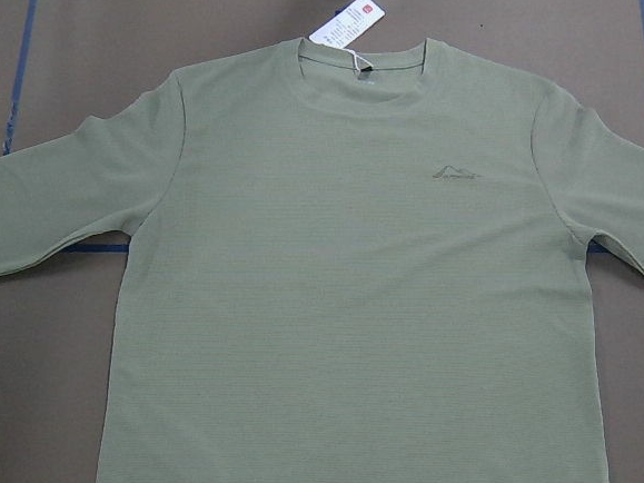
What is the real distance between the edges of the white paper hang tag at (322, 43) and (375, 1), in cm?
9.4
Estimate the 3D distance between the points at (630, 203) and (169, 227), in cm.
54.3
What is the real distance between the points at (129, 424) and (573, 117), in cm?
63.7
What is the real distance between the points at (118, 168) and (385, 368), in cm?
40.1
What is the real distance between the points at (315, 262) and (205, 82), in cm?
28.6
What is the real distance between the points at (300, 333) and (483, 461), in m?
0.24
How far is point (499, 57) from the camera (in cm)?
99.7
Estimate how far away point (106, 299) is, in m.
0.87
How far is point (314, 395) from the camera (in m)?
0.83
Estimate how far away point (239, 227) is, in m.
0.90
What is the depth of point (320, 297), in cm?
87.5
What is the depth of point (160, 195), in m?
0.91
